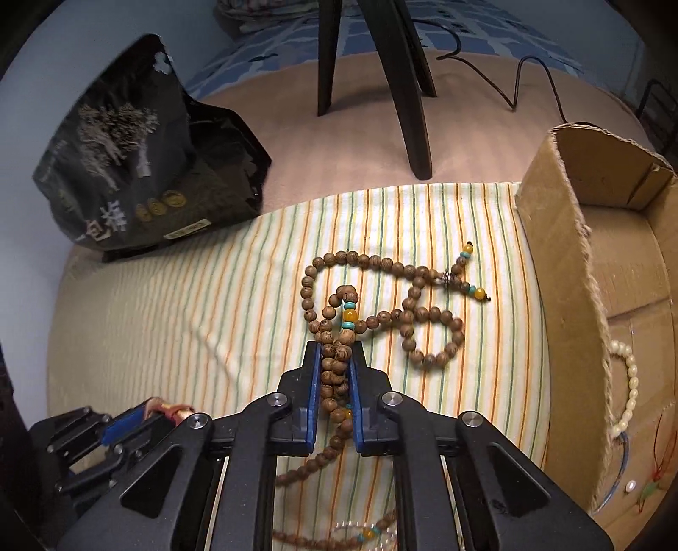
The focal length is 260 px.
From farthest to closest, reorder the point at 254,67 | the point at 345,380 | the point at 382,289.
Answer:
1. the point at 254,67
2. the point at 382,289
3. the point at 345,380

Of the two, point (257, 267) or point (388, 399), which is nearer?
point (388, 399)

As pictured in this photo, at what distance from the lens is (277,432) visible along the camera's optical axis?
68 mm

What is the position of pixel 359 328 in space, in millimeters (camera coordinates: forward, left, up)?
(126, -13, -23)

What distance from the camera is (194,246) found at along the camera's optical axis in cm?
18.3

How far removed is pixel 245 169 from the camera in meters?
0.162

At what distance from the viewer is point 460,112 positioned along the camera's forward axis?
17.5cm

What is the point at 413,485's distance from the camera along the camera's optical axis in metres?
0.044

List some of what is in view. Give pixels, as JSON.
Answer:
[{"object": "pearl string", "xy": [627, 390]}, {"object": "open cardboard box", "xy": [593, 271]}]

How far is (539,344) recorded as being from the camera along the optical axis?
0.332 ft

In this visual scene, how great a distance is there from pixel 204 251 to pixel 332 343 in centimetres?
12.3

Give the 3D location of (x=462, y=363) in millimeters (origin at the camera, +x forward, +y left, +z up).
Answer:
(111, -62, -40)

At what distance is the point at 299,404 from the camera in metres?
0.080

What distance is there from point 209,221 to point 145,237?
71 millimetres

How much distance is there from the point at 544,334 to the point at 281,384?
0.131 meters

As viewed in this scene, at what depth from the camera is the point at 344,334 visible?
12.3cm

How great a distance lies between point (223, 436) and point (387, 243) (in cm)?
12.2

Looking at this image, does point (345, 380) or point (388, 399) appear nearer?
point (388, 399)
